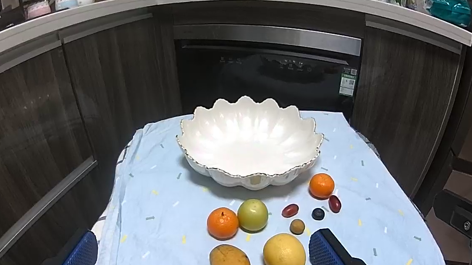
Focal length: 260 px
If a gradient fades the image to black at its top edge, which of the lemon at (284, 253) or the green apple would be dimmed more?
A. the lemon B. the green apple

B. the green apple

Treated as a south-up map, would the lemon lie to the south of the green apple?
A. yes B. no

B. no

